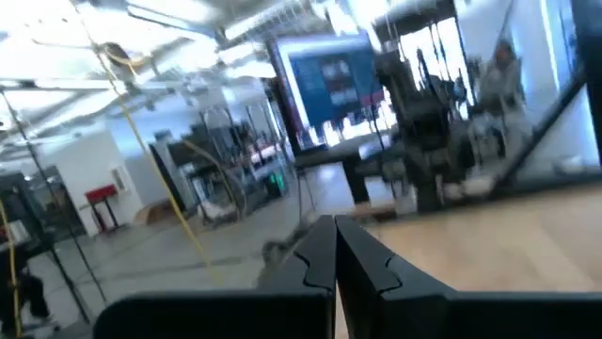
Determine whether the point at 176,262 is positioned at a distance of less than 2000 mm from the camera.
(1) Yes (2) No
(2)
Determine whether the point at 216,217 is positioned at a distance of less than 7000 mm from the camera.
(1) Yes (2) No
(1)
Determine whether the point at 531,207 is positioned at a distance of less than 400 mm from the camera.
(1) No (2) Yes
(1)
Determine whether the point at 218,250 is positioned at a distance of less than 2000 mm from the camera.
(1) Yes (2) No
(2)
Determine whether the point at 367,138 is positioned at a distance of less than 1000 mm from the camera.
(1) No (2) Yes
(1)
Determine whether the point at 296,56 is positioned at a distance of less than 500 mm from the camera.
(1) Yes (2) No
(2)
